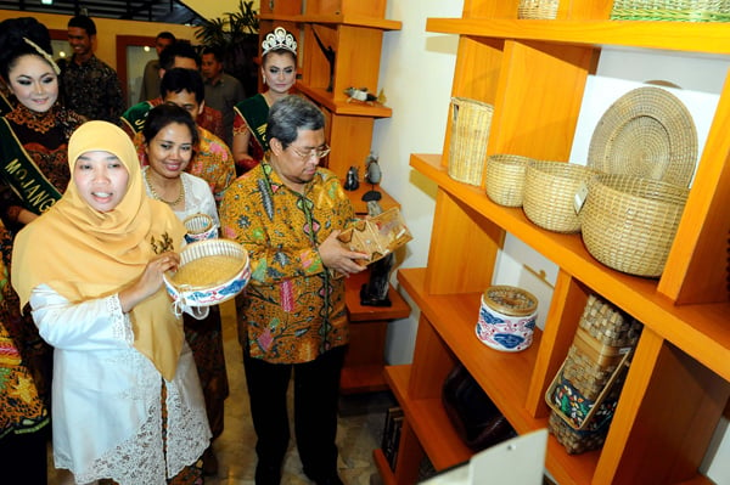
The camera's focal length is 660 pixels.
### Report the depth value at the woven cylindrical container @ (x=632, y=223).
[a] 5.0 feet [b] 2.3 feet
a

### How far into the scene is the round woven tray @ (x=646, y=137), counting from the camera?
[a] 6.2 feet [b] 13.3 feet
a

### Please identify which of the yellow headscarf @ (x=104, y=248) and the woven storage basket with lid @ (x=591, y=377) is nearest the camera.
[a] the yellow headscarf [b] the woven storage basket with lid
b

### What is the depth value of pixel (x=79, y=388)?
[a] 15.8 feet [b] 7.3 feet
b

